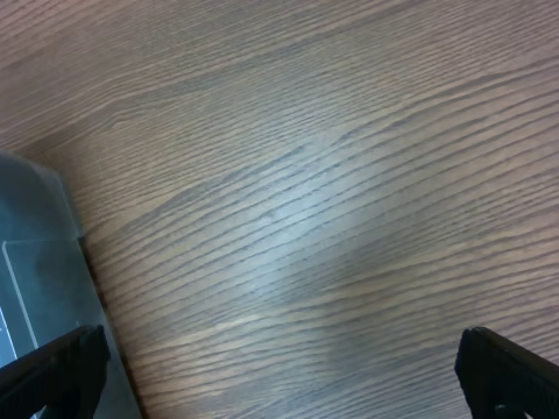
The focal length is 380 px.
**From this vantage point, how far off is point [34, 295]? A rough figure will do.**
Approximately 25 centimeters.

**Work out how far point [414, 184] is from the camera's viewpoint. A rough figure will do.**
31 centimeters from the camera.

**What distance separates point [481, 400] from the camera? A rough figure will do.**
8 centimeters.

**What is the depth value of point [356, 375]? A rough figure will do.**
That's 30 centimeters.

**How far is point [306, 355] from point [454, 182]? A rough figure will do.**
Somewhere around 19 centimeters.

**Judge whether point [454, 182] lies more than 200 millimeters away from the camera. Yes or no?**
yes

